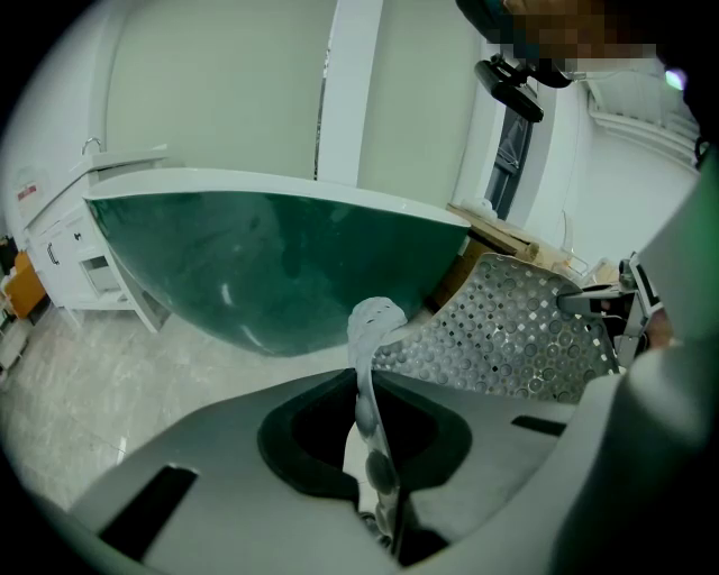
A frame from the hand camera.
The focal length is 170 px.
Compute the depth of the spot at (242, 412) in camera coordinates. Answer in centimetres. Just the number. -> 4.9
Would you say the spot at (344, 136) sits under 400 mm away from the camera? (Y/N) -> N
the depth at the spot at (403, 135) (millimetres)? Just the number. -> 825
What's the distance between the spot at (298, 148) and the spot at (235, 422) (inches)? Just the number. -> 45.4
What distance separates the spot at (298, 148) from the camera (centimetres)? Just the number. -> 77.1
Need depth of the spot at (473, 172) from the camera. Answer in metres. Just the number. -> 0.926
